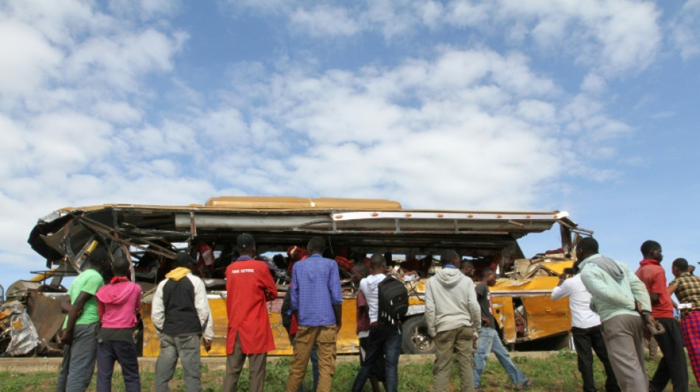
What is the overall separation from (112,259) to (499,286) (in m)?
6.77

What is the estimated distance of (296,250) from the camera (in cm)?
1115

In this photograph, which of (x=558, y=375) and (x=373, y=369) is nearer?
(x=373, y=369)

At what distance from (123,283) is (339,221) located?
4.95 metres

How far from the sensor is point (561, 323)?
33.5 ft

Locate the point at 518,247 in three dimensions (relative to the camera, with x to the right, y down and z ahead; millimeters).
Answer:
(3558, 1090, 12336)

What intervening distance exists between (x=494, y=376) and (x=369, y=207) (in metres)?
4.23

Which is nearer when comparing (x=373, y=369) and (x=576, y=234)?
(x=373, y=369)

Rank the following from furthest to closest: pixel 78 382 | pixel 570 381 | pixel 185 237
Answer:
1. pixel 185 237
2. pixel 570 381
3. pixel 78 382

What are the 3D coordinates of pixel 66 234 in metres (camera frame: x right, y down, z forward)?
(-4.63, 0.63, 9.53)

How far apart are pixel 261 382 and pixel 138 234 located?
18.0 ft

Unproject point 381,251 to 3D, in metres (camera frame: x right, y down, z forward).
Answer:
(0.65, 1.16, 12.13)

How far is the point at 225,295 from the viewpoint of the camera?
9.65 metres

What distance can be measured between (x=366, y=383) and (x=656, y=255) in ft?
12.5

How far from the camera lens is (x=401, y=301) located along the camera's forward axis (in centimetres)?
634

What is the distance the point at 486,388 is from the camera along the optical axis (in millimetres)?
7535

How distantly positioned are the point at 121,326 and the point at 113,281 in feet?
1.56

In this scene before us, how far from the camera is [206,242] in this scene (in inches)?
440

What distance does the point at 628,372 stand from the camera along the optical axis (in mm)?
5375

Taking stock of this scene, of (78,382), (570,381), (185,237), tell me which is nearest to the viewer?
(78,382)

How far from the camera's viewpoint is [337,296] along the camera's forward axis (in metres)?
5.93

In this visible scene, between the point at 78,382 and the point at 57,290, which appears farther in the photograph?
the point at 57,290

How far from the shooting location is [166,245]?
36.0ft
